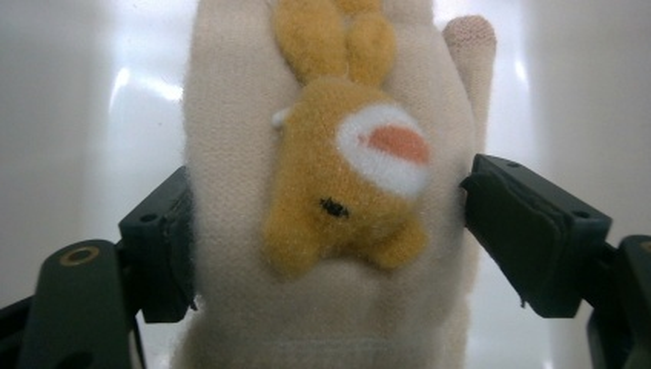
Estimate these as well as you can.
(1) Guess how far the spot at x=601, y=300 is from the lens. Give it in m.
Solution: Its depth is about 0.067 m.
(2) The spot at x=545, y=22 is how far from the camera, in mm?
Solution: 168 mm, roughly.
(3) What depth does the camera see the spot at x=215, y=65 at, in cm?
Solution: Around 7.9 cm.
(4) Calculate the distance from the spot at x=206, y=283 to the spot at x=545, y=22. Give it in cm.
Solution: My estimate is 19.7 cm.
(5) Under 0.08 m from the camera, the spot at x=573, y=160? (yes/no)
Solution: no
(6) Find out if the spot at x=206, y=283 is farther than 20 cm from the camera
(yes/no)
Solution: no
